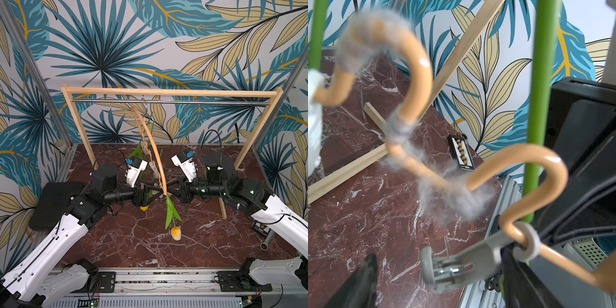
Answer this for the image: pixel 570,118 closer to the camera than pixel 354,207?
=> Yes.
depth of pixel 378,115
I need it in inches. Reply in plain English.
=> The distance between the camera and pixel 378,115 comes out to 20.6 in.
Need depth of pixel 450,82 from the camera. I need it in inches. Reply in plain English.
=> Pixel 450,82 appears at a camera distance of 29.8 in.
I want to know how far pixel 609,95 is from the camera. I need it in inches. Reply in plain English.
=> From where the picture was taken, pixel 609,95 is about 4.6 in away.
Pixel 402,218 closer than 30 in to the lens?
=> Yes.
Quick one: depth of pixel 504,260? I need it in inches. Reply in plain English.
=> Pixel 504,260 lies at roughly 3.5 in from the camera.
